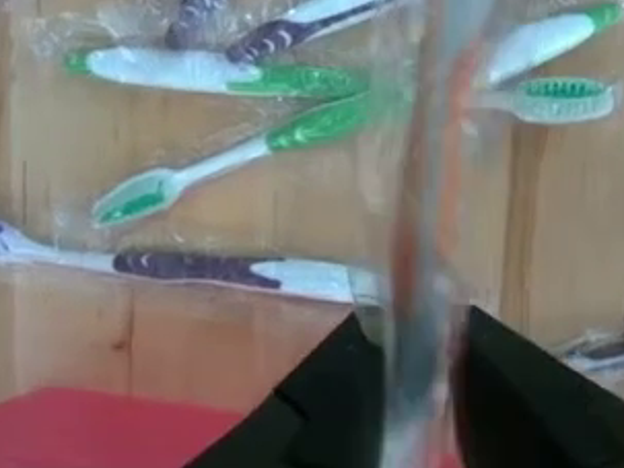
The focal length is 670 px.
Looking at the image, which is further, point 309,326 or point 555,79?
point 309,326

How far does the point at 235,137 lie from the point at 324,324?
0.236ft

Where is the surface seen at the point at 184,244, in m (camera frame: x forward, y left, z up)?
(0.241, 0.044, -0.004)

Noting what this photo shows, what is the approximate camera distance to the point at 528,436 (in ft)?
0.240

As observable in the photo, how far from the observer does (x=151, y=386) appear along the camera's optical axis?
0.250 meters

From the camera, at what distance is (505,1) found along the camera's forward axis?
0.685ft

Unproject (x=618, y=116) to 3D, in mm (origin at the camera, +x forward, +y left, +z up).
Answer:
(215, -102, 39)

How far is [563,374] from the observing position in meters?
0.077

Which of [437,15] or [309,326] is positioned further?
[309,326]

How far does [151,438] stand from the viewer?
0.219 meters

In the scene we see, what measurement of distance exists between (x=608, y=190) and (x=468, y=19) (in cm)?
7.4

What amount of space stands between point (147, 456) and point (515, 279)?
0.131 m

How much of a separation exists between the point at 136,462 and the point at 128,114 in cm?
11.5

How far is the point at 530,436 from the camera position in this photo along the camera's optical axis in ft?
0.237

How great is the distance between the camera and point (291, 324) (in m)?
0.239

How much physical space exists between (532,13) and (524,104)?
2.9cm

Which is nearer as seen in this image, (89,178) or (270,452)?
(270,452)

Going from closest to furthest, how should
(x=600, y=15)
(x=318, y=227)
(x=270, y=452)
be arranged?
(x=270, y=452)
(x=600, y=15)
(x=318, y=227)

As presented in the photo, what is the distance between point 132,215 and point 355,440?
0.185m

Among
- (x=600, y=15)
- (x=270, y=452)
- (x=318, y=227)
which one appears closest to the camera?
(x=270, y=452)

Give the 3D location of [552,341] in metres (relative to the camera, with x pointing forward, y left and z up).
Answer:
(0.227, -0.084, -0.037)

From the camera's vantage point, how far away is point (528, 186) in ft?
0.728

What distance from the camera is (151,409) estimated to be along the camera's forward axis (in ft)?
0.795
